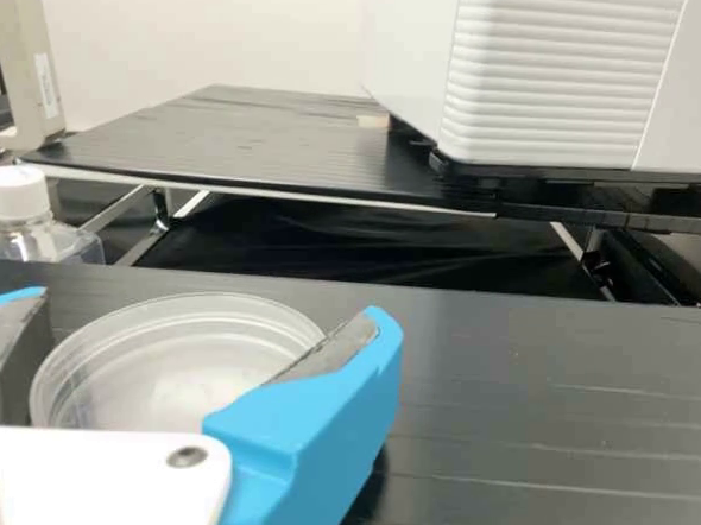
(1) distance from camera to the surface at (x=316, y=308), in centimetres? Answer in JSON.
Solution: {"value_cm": 25.1}
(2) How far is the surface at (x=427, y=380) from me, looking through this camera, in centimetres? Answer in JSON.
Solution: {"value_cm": 20.4}
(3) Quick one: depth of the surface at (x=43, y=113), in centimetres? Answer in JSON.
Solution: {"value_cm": 47.0}
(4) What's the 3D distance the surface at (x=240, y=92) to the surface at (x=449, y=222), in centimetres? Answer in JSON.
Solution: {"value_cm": 42.1}
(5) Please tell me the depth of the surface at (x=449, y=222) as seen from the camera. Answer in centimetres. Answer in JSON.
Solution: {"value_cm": 88.9}
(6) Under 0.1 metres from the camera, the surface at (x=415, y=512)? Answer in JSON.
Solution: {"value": false}
